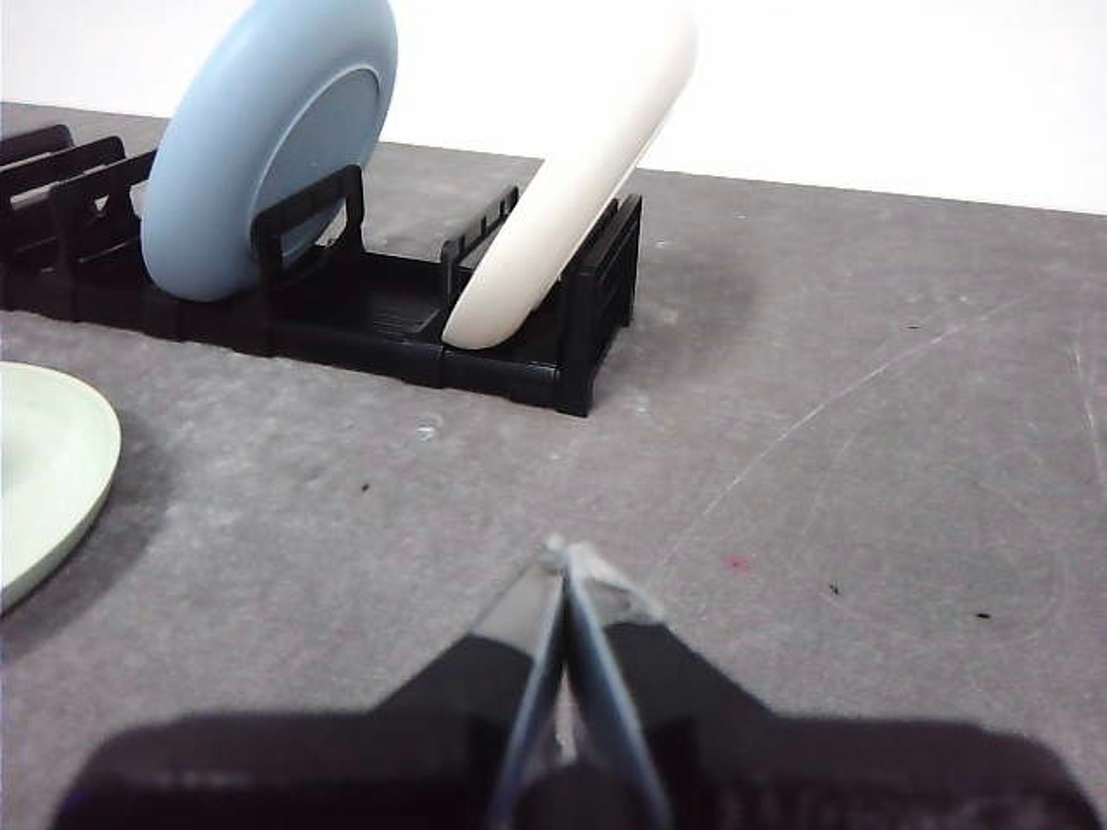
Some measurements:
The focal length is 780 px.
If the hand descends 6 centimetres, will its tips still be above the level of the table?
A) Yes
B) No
A) Yes
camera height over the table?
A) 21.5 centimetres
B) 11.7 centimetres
A) 21.5 centimetres
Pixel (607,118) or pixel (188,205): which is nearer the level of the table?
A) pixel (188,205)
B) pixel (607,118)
A) pixel (188,205)
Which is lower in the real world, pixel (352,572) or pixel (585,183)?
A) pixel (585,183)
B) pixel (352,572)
B) pixel (352,572)
